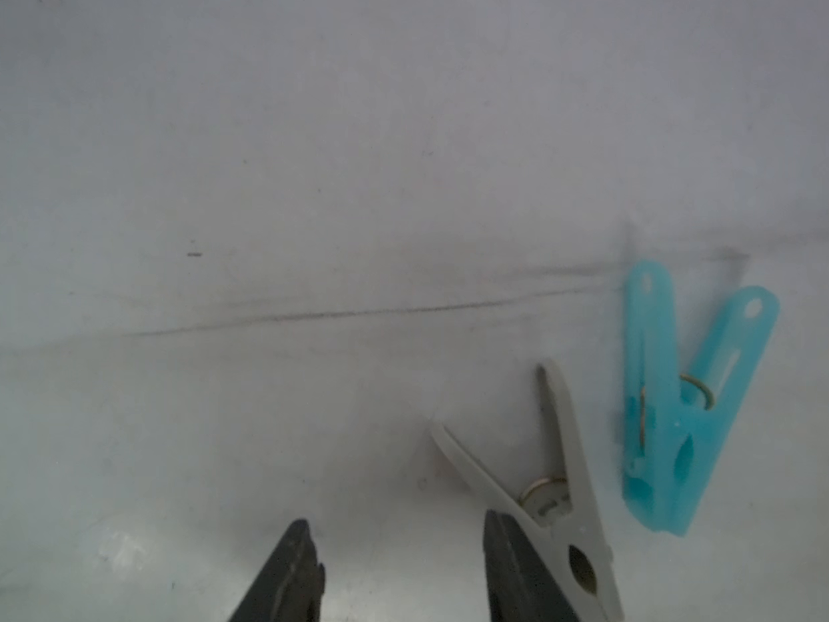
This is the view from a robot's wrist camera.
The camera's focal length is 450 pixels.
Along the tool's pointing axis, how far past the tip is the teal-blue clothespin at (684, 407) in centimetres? 2.3 cm
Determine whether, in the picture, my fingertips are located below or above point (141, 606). above
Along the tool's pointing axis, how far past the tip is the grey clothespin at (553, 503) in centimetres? 1.2 cm
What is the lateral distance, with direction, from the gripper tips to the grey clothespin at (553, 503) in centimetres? 4.0 cm to the right
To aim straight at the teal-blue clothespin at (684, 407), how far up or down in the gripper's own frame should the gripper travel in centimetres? 1.2 cm up
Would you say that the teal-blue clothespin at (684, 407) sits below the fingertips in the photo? no
